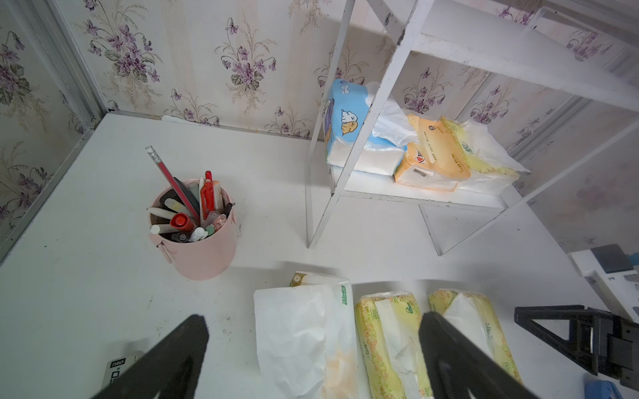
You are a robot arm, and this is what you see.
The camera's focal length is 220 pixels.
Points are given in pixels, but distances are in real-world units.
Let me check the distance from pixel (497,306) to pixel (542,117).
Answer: 58.4 centimeters
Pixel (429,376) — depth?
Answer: 9.1 centimeters
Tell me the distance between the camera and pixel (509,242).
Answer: 55.3 centimeters
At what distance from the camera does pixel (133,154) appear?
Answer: 44.1 centimeters
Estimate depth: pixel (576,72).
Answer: 21.0 centimeters
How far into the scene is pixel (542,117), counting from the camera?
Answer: 67.3 centimeters
